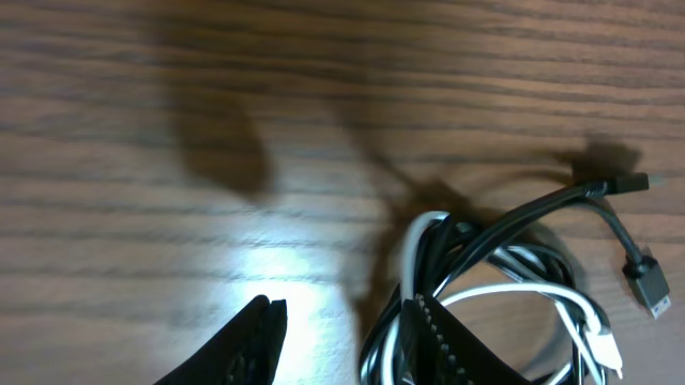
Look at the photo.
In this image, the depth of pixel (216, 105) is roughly 10.8 cm.
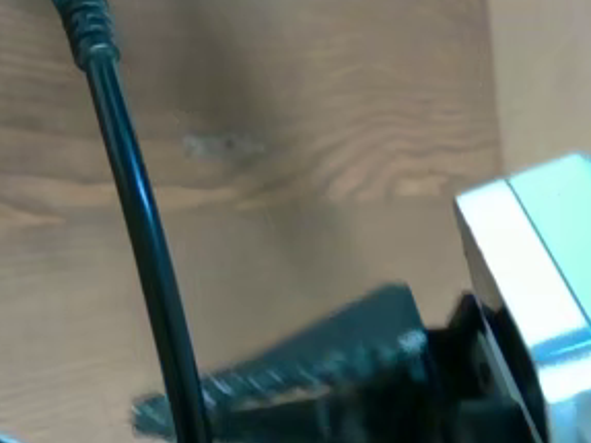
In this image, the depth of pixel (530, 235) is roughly 11.1 cm.
